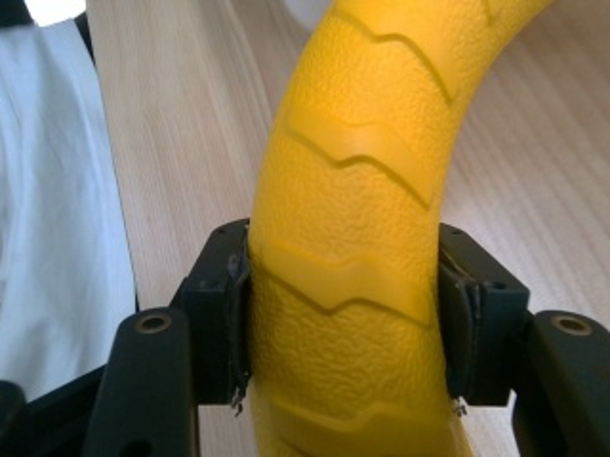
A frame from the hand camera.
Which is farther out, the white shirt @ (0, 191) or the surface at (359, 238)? the white shirt @ (0, 191)
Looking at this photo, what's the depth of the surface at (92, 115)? about 286 millimetres
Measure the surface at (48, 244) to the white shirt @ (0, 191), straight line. about 52 millimetres
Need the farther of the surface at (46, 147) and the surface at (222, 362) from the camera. the surface at (46, 147)
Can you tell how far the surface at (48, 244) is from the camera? about 244 millimetres
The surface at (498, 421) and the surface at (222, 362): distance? about 123 millimetres
